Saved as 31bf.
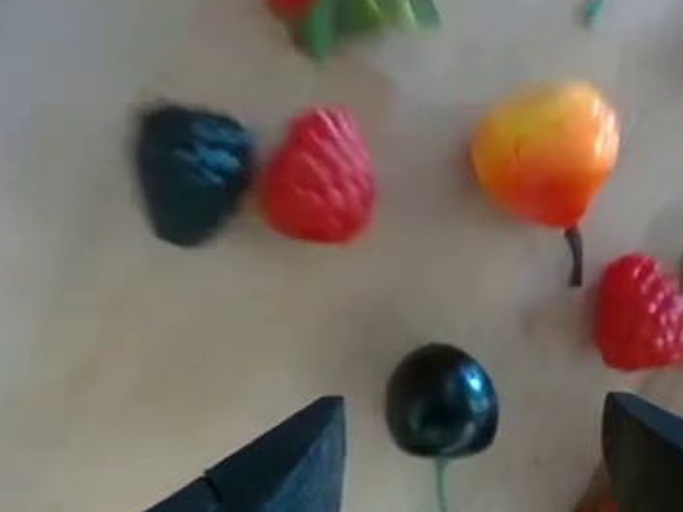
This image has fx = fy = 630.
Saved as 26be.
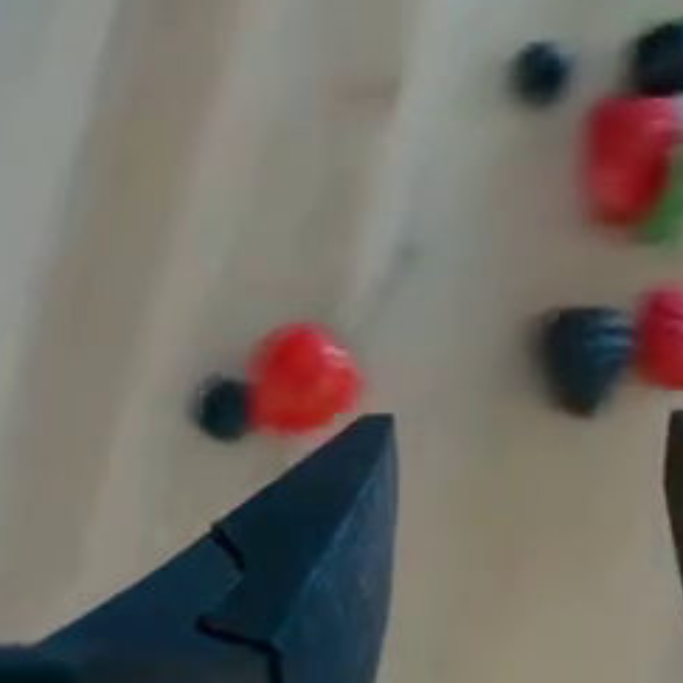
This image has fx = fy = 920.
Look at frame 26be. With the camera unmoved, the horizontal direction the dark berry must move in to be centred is left.
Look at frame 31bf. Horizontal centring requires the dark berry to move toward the right.
